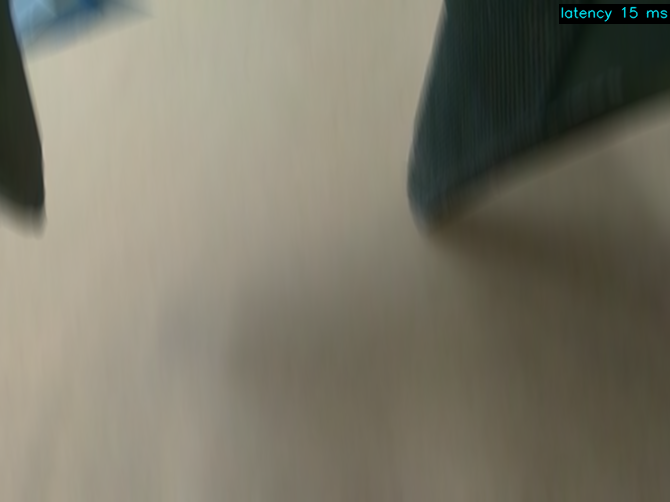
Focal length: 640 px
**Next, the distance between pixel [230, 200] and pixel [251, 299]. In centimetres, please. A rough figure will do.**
About 4 centimetres.

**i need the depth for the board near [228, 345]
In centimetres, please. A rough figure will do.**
About 16 centimetres.

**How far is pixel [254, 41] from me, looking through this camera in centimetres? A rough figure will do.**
About 24 centimetres.

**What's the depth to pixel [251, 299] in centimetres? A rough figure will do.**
About 17 centimetres.

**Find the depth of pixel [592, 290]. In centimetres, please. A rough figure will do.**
About 14 centimetres.

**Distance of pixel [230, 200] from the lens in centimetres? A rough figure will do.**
About 20 centimetres.

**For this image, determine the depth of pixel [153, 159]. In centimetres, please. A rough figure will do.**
About 22 centimetres.

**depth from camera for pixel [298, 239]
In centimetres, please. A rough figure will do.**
About 18 centimetres.

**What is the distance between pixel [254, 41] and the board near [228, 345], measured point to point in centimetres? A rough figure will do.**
About 13 centimetres.

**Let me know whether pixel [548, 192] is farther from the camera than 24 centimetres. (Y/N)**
N.

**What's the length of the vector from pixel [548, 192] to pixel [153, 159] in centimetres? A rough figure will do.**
About 13 centimetres.

